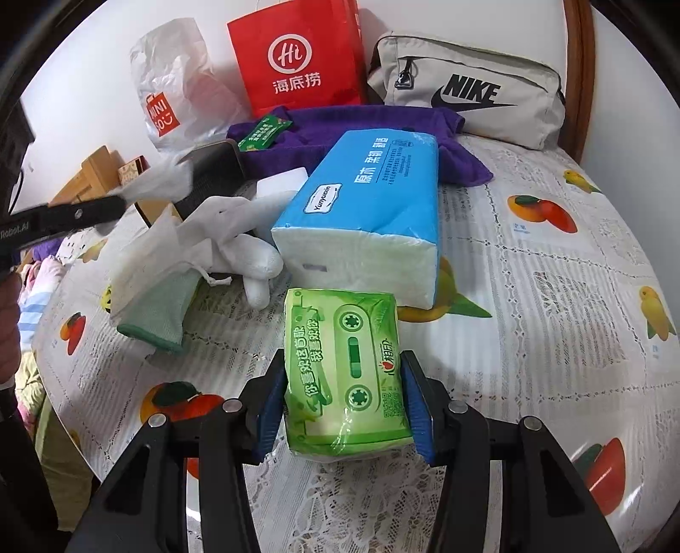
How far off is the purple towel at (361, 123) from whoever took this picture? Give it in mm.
378
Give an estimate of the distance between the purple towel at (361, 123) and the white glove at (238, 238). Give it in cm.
34.0
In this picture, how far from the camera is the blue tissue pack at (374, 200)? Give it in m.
0.131
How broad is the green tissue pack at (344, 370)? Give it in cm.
4.4
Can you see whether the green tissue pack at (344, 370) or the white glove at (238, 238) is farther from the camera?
white glove
